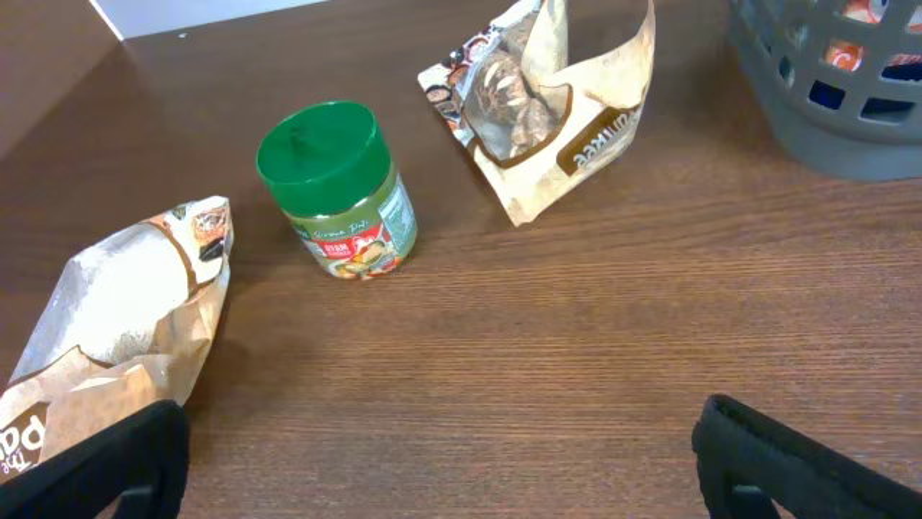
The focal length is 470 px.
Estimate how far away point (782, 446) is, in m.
0.073
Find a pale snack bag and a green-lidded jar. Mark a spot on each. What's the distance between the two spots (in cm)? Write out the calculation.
Pale snack bag: at (542, 116), depth ~ 29.4 cm
Green-lidded jar: at (324, 165), depth ~ 22.8 cm
Offset in the image plane ~ 12.6 cm
Depth offset = 29.4 - 22.8 = 6.6 cm
Total distance = sqrt(offset in the image plane**2 + depth offset**2) = sqrt(12.6**2 + 6.6**2) = 14.2 cm
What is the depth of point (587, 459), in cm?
20.1
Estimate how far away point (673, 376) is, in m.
0.215
